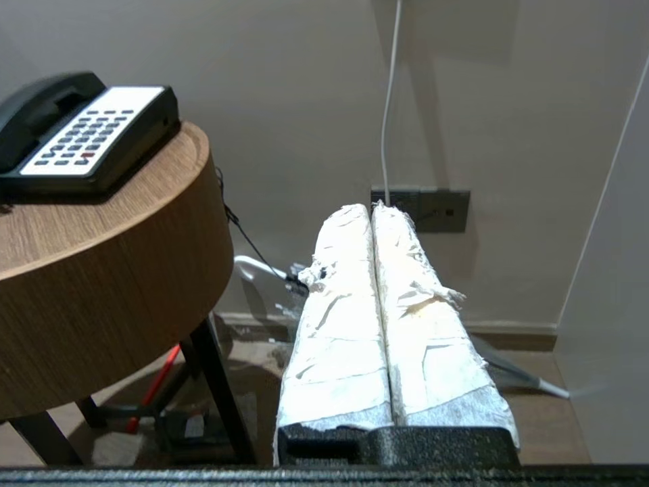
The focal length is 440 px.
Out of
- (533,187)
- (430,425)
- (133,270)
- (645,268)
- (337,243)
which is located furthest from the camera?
(533,187)

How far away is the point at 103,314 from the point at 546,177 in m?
0.690

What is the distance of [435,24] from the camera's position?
0.609 metres

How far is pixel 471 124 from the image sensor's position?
27.21 inches

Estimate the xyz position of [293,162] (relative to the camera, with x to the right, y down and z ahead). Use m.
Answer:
(-0.054, -0.141, 0.767)

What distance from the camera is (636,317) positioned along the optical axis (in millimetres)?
630

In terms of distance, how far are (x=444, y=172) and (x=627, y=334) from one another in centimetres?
37.9

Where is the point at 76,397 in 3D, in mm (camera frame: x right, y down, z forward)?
(-240, 149, 422)

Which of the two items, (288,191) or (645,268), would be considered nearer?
(645,268)

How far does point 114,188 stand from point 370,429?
46.2 cm

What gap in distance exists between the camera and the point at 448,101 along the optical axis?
67.3cm

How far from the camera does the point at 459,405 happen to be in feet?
0.226

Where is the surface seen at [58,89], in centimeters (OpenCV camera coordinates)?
(-31.5, -18.2, 51.8)

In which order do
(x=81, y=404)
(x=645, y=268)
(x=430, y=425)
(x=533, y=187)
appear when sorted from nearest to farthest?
1. (x=430, y=425)
2. (x=645, y=268)
3. (x=533, y=187)
4. (x=81, y=404)

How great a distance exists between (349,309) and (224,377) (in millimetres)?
573

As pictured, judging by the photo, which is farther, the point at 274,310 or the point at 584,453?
the point at 274,310

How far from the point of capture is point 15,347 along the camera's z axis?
1.214ft

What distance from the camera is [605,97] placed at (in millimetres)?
643

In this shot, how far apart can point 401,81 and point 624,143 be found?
36.2 centimetres

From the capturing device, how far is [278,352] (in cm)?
103.2

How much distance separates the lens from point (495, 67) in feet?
2.085

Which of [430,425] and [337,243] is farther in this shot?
[337,243]

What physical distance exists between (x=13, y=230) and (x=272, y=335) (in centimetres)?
70.1
